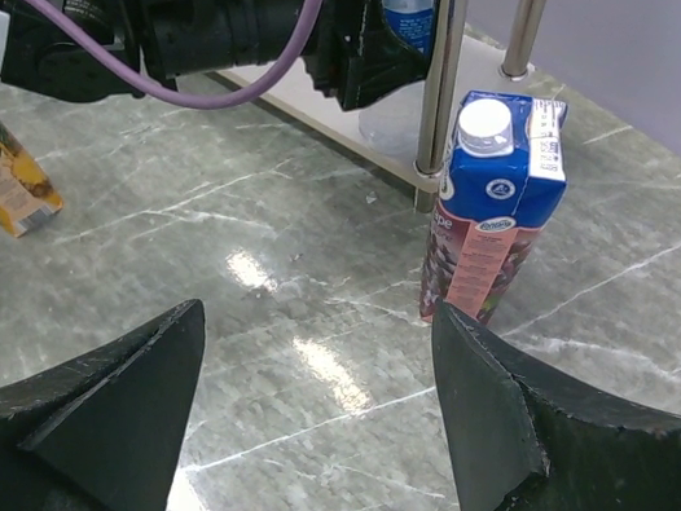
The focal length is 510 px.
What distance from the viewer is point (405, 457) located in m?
0.430

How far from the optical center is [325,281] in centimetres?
51.4

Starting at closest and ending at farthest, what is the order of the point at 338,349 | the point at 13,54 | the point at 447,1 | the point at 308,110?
the point at 13,54, the point at 447,1, the point at 338,349, the point at 308,110

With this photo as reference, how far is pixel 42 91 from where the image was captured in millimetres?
311

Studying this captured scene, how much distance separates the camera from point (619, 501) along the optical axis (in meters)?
0.055

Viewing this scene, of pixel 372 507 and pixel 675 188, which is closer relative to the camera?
pixel 372 507

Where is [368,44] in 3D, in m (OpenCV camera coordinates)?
(0.019, -0.145, 0.347)

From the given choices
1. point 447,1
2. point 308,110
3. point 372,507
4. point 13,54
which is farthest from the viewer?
point 308,110

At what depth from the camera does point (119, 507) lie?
0.305ft

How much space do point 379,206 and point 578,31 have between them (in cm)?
30.0

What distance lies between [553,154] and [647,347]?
0.896 ft

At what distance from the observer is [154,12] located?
0.289 metres

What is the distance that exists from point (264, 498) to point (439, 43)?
1.252 ft

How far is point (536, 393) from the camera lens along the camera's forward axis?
0.080 meters

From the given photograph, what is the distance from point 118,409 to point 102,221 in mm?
531

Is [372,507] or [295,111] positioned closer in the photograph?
[372,507]

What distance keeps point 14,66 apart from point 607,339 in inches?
19.96

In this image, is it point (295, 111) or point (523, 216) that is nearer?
point (523, 216)

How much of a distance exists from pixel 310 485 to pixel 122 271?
292 mm

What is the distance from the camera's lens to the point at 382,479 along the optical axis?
42.4cm

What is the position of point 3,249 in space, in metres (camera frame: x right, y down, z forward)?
(-0.378, -0.007, 0.560)

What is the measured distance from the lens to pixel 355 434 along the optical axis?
0.442 meters

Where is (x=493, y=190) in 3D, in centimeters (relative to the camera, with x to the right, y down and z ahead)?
(9.0, -3.8, 29.9)
